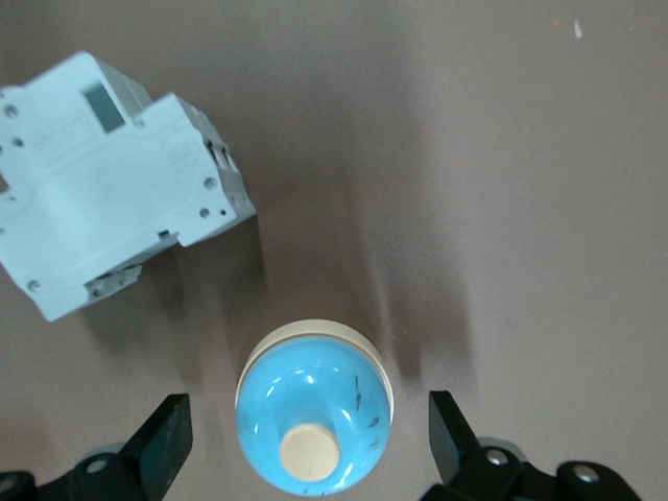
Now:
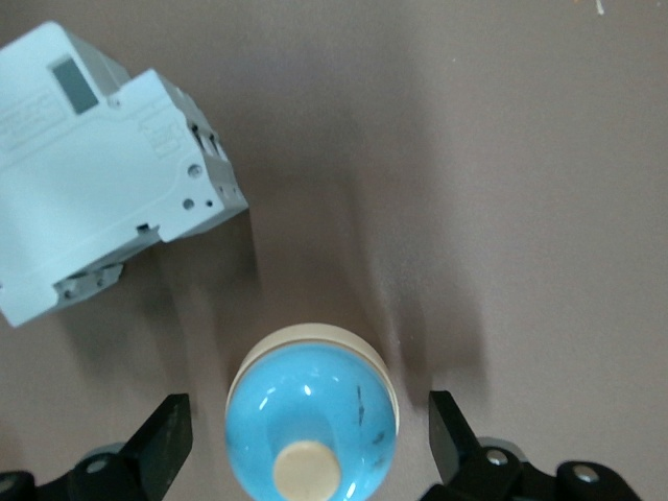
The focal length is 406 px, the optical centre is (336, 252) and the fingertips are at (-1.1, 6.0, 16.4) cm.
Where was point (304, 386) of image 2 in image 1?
[308, 375]
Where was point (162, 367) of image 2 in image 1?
[177, 359]
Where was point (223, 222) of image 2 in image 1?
[234, 227]
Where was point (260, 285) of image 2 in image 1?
[267, 283]
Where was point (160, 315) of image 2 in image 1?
[176, 311]
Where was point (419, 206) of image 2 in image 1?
[411, 211]
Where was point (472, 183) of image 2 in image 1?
[460, 190]
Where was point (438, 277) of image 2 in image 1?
[430, 277]
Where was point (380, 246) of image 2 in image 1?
[376, 248]
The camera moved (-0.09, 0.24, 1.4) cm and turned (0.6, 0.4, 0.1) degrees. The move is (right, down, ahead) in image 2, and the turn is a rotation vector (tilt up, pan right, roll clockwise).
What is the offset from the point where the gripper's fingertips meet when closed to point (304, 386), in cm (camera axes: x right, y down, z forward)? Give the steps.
In image 1: (308, 375)
Lens distortion: small
Without the rotation = (308, 375) rotated by (-0.6, -0.4, -0.1) degrees = (305, 380)
Parallax in y = 380 - 386 = -6 px, too small to triangulate
Estimated depth ≈ 12.4 cm
Right of the camera = (x - centre x) × depth / focal length = (304 - 336) × 12.4 / 406 = -1.0 cm
Down from the camera = (y - centre y) × depth / focal length = (386 - 252) × 12.4 / 406 = 4.1 cm
Offset = (right, down, depth) - fingertips = (-1.0, 4.1, 12.4) - (-1.1, 6.0, 16.4) = (0.1, -1.9, -4.0) cm
Is that point where the fingertips would close? no
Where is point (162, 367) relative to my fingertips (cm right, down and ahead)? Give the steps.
In image 1: (177, 359)
Lens distortion: small, but the point shifts too little to triangulate reliably
Estimated depth ≈ 15.4 cm
Right of the camera = (x - centre x) × depth / focal length = (162 - 336) × 15.4 / 406 = -6.6 cm
Down from the camera = (y - centre y) × depth / focal length = (367 - 252) × 15.4 / 406 = 4.4 cm
Offset = (right, down, depth) - fingertips = (-6.6, 4.4, 15.4) - (-1.1, 6.0, 16.4) = (-5.5, -1.6, -1.0) cm
Is that point where the fingertips would close? no
